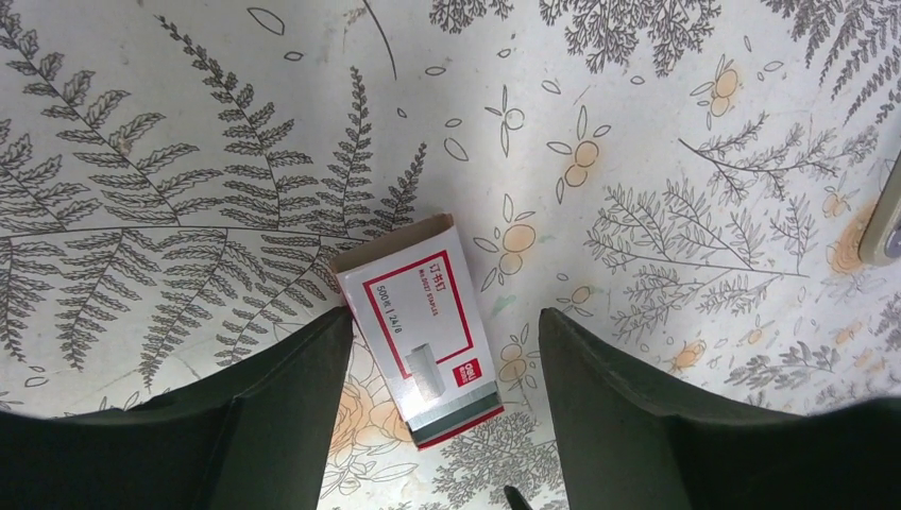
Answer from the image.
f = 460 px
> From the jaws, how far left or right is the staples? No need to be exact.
Should be 9 millimeters left.
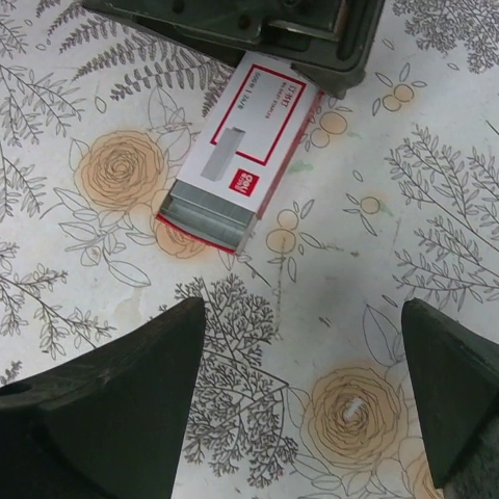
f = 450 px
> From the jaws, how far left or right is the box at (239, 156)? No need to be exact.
Should be 27 millimeters left.
